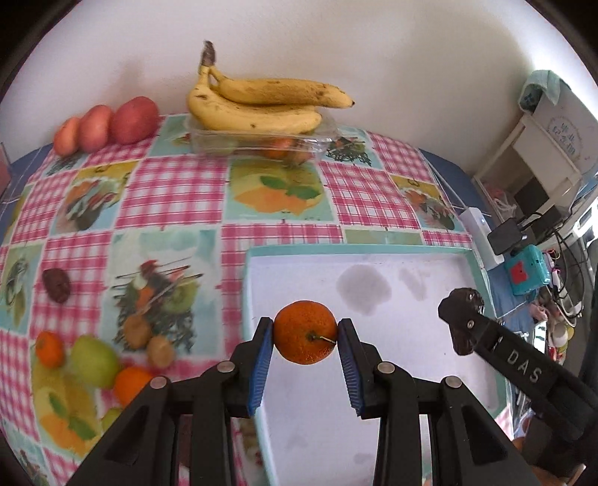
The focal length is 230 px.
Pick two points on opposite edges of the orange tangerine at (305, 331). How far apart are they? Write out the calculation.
Real size ≈ 3.6 cm
Edge pixels: (305, 300), (305, 365)
Size in the image = 365 - 300 = 65 px
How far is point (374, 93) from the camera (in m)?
0.32
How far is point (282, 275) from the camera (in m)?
0.20
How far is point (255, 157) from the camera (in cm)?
27.2
